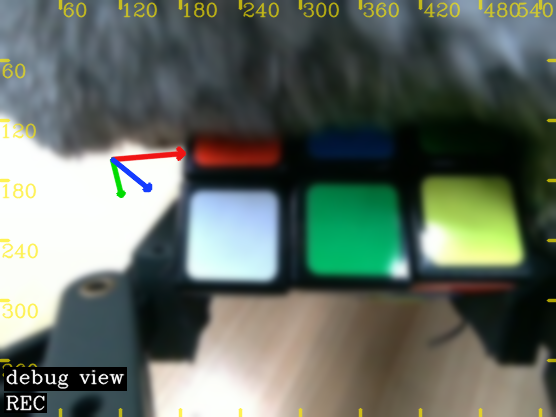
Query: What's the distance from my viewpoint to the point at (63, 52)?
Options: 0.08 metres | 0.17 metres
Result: 0.08 metres
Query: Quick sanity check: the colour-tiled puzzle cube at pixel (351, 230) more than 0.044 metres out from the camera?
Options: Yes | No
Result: Yes
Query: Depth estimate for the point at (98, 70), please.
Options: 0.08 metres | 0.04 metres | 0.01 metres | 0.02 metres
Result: 0.08 metres
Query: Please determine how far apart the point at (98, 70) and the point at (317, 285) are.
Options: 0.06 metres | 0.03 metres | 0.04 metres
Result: 0.06 metres
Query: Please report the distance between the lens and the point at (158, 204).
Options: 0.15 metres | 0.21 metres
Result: 0.21 metres
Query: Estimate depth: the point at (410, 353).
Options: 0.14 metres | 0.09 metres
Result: 0.14 metres
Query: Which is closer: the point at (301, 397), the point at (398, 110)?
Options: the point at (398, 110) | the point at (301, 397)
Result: the point at (398, 110)
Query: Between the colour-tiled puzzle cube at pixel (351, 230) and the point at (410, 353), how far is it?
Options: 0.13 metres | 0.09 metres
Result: 0.09 metres
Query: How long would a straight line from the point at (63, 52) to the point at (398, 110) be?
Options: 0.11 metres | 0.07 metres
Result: 0.07 metres
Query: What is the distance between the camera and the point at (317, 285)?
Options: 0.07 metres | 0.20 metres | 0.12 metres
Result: 0.07 metres
